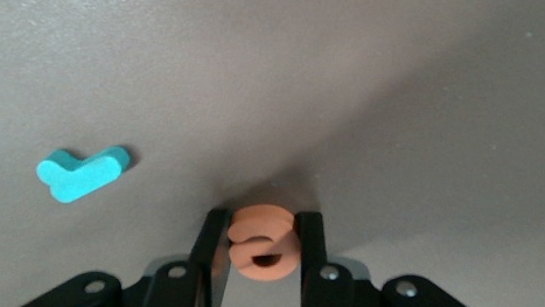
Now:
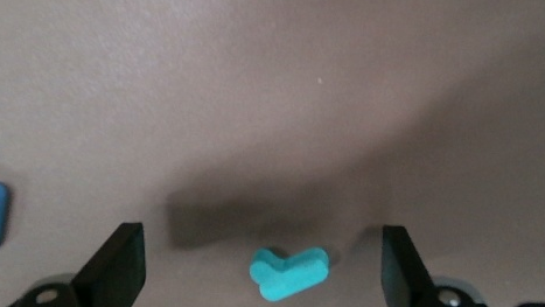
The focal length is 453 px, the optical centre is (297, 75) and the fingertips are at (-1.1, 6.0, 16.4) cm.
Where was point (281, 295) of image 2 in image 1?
[74, 197]
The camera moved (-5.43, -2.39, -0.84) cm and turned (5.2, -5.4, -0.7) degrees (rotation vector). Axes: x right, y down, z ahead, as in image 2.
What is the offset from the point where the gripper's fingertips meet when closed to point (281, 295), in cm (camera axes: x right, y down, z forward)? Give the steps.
In image 1: (74, 197)
Lens distortion: small
Without the rotation = (74, 197) rotated by (-5.2, 5.4, 0.7) degrees = (118, 234)
Shift in x = 118 - 281 = -163 px
Pixels from centre = 118 - 297 = -179 px
Depth = (focal length * move right - pixels from centre * move ahead) / shift = (453 * (-5.43) - (-179) * (-0.84)) / (-163) = (-2459.79 - 150.36) / (-163) = -2610.15 / (-163) = 16.0 cm
Right of the camera = (x - centre x) * depth / focal length = (281 - 297) * 16.0 / 453 = -0.6 cm
Down from the camera = (y - centre y) * depth / focal length = (295 - 75) * 16.0 / 453 = 7.8 cm
Offset = (right, down, depth) - fingertips = (-0.6, 7.8, 16.0) - (-1.1, 6.0, 16.4) = (0.5, 1.8, -0.4) cm
Would the fingertips close on that exact spot? no
